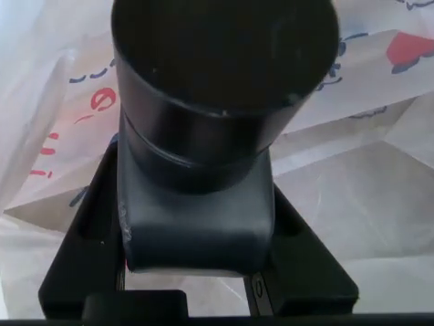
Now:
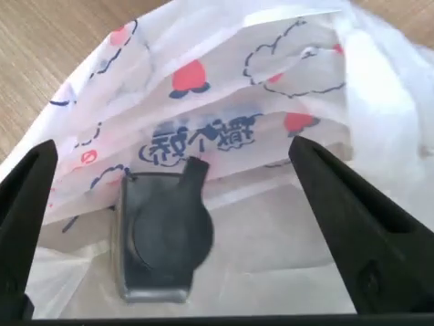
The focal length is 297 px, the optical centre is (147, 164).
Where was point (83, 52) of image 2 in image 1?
out of view
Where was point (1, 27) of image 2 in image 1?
out of view
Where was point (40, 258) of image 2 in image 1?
[38, 245]
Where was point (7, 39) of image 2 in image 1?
out of view
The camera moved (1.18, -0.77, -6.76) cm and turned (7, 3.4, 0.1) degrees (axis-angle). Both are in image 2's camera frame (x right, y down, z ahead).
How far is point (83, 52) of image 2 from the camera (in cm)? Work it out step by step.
Same point in image 1: out of view, so can't triangulate
Depth: about 26.1 cm
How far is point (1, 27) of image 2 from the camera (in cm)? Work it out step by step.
Same point in image 1: out of view, so can't triangulate
Depth: about 25.5 cm
